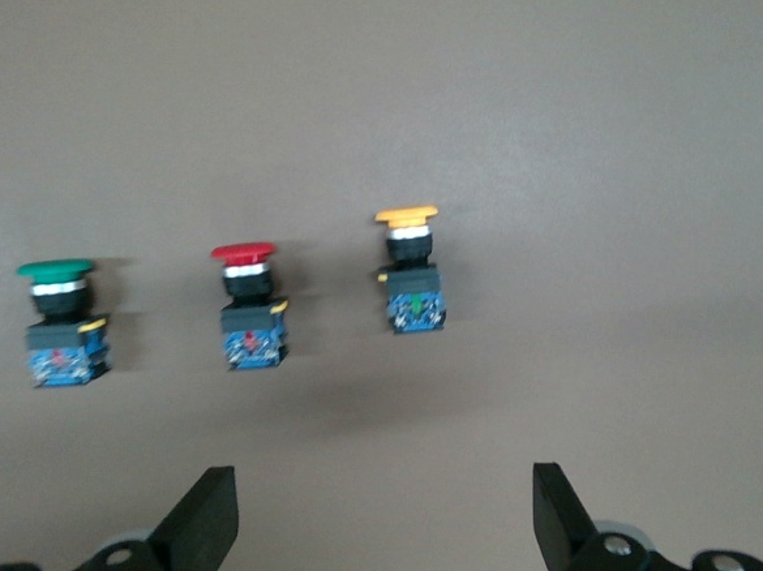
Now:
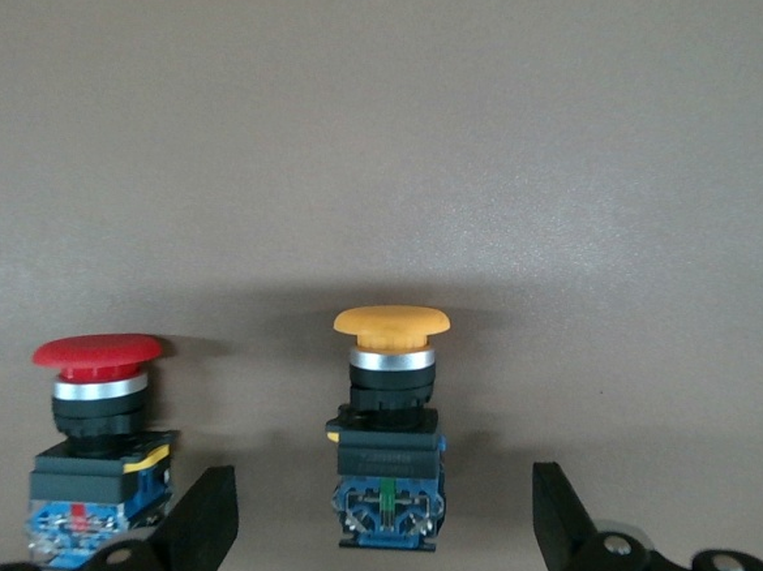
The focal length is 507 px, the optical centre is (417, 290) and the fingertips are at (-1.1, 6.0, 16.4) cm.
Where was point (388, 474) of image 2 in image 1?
[415, 291]
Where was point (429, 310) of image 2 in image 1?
[426, 205]
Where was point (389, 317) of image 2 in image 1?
[405, 209]
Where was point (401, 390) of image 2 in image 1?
[416, 247]
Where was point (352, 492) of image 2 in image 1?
[397, 304]
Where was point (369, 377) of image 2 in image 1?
[398, 243]
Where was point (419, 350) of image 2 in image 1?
[423, 224]
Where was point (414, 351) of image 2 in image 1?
[421, 225]
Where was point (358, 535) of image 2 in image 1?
[402, 327]
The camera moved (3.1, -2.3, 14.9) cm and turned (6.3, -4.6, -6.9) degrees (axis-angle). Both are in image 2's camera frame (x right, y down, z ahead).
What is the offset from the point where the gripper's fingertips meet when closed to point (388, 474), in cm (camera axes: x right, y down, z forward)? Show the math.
Match in image 1: (415, 291)
Lens distortion: small
With the camera's turn undone = (415, 291) rotated by (-6.3, 4.6, 6.9) degrees = (452, 349)
Parallax in y = 349 - 474 = -125 px
Pixels from centre = 349 - 290 = 59 px
Depth = (focal length · move down - pixels from centre · move ahead) / parallax = (507 · (-2.3) - 59 · 14.9) / (-125) = (-1166.1 - 879.1) / (-125) = -2045.2 / (-125) = 16.4 cm
Right of the camera = (x - centre x) · depth / focal length = (388 - 417) · 16.4 / 507 = -0.9 cm
Down from the camera = (y - centre y) · depth / focal length = (474 - 290) · 16.4 / 507 = 6.0 cm
From the fingertips = (right, down, depth) - fingertips = (-0.9, 6.0, 16.4) - (-1.1, 6.0, 16.4) = (0.2, 0.0, 0.0) cm
Between the fingers? yes
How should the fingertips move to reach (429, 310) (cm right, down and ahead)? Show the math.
Match in image 1: (426, 205)
Lens distortion: small
With the camera's turn undone = (426, 205) rotated by (-6.3, 4.6, 6.9) degrees = (473, 265)
Parallax in y = 265 - 310 = -45 px
Pixels from centre = 265 - 290 = -25 px
Depth = (focal length · move down - pixels from centre · move ahead) / parallax = (507 · (-2.3) - (-25) · 14.9) / (-45) = (-1166.1 - (-372.5)) / (-45) = -793.6 / (-45) = 17.6 cm
Right of the camera = (x - centre x) · depth / focal length = (429 - 417) · 17.6 / 507 = 0.4 cm
Down from the camera = (y - centre y) · depth / focal length = (310 - 290) · 17.6 / 507 = 0.7 cm
From the fingertips = (right, down, depth) - fingertips = (0.4, 0.7, 17.6) - (-1.1, 6.0, 16.4) = (1.5, -5.3, 1.2) cm
Between the fingers? no
